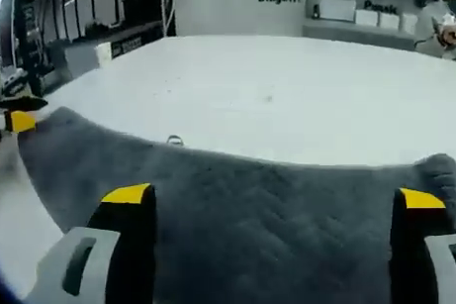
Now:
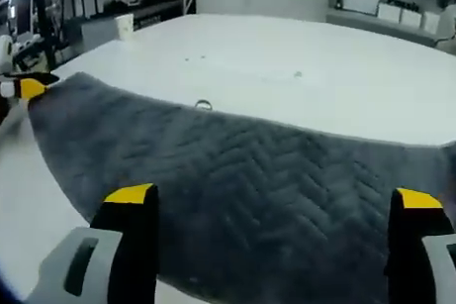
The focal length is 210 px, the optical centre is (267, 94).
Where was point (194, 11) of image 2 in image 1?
[173, 30]
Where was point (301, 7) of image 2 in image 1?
[278, 19]
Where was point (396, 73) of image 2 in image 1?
[369, 87]
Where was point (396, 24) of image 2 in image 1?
[374, 28]
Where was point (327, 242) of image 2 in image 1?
[285, 271]
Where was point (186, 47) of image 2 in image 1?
[161, 76]
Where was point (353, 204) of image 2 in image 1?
[314, 235]
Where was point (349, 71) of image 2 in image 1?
[320, 91]
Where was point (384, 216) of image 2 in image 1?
[344, 244]
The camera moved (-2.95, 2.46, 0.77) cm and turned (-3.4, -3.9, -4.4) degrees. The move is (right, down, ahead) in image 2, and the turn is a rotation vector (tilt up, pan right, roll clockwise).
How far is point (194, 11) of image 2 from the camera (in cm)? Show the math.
In image 1: (173, 30)
Lens distortion: too large to triangulate
Depth by eye ≈ 251.9 cm
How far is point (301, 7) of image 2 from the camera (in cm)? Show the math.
In image 1: (278, 19)
Lens distortion: too large to triangulate
Depth by eye ≈ 235.1 cm
